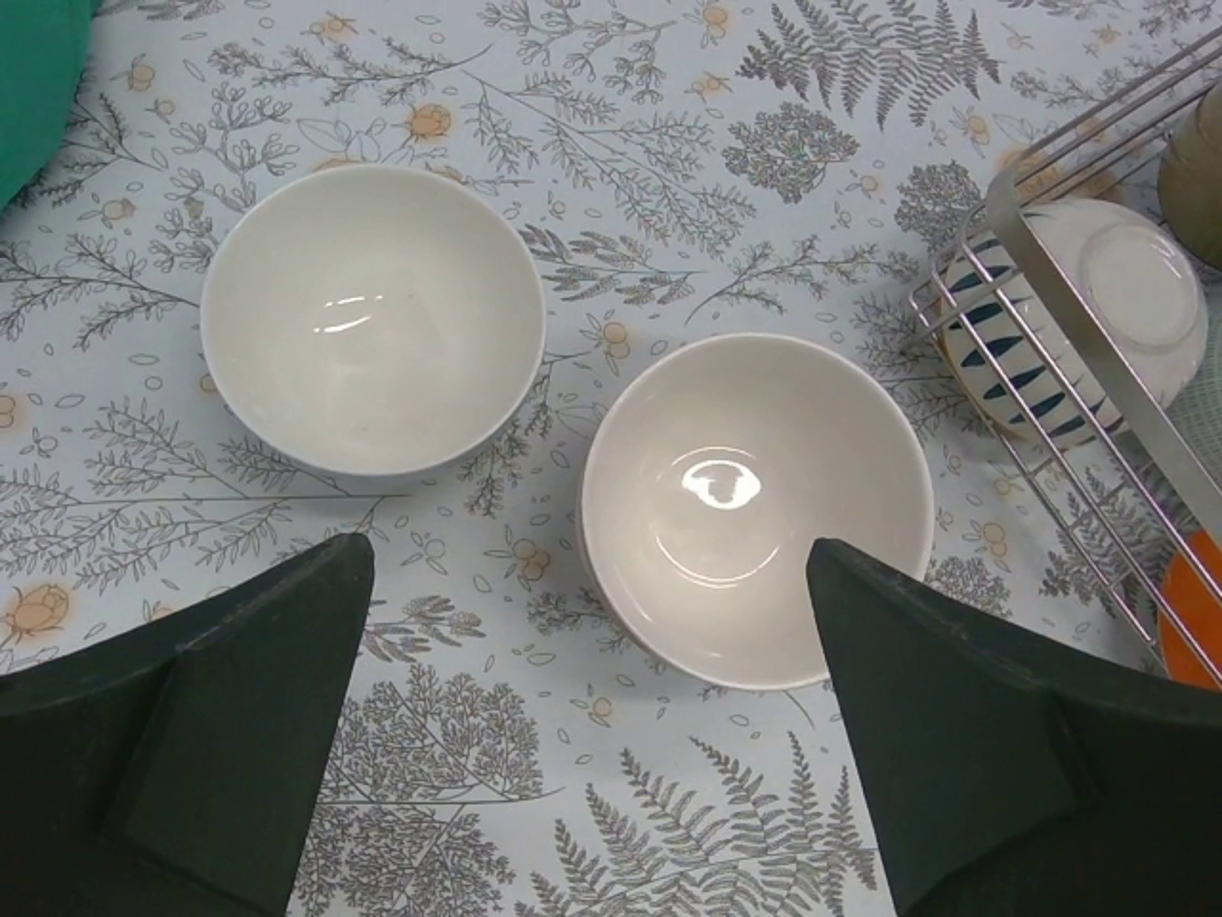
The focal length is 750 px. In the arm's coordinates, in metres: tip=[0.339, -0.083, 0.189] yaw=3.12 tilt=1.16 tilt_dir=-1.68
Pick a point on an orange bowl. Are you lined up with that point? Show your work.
Orange bowl: pixel (1186, 593)
Spot straight below the gripper: (516, 618)
Offset right in the picture ~ 0.285 m
Offset up in the picture ~ 0.012 m
Picture right, in the arm's axes = (cos(yaw), sin(yaw)) = (cos(3.12), sin(3.12)) = (-1.000, 0.022)
Picture up, in the arm's axes = (-sin(yaw), cos(yaw)) = (-0.022, -1.000)
Move = offset right * picture right + offset up * picture up = 0.285 * (-1.000, 0.022) + 0.012 * (-0.022, -1.000) = (-0.285, -0.006) m
Goal = tip + move = (0.339, -0.083) + (-0.285, -0.006) = (0.054, -0.089) m
Distance to move = sqrt((-0.285)**2 + (-0.006)**2) = 0.285 m
Lined up (within 0.02 m)? 0.285 >= 0.02, so no
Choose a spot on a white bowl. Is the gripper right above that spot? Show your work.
White bowl: pixel (375, 316)
Spot straight below the gripper: (516, 618)
Offset right in the picture ~ -0.064 m
Offset up in the picture ~ 0.120 m
Picture right, in the arm's axes = (cos(yaw), sin(yaw)) = (cos(3.12), sin(3.12)) = (-1.000, 0.022)
Picture up, in the arm's axes = (-sin(yaw), cos(yaw)) = (-0.022, -1.000)
Move = offset right * picture right + offset up * picture up = -0.064 * (-1.000, 0.022) + 0.120 * (-0.022, -1.000) = (0.061, -0.121) m
Goal = tip + move = (0.339, -0.083) + (0.061, -0.121) = (0.400, -0.204) m
Distance to move = sqrt(0.061**2 + (-0.121)**2) = 0.136 m
Lined up (within 0.02 m)? 0.136 >= 0.02, so no
